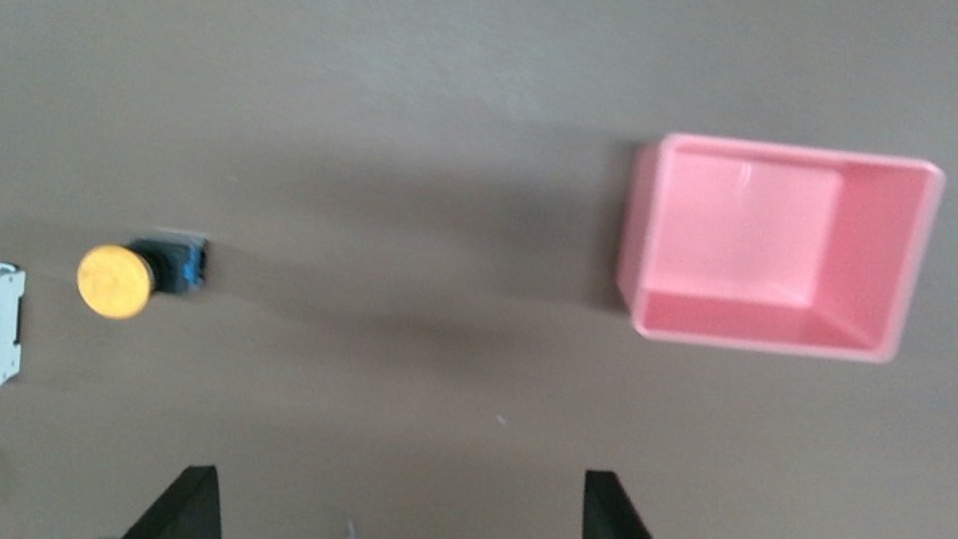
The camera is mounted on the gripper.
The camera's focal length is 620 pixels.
If the gripper moved sideways into the yellow button at (114, 275), which side of the gripper, right or left, would trail behind the contact, as the camera sees it?
right
Suppose a toy car drives from the pink bin at (763, 246) straight to the photo's right side. Does it have to cross the middle of the photo?
no
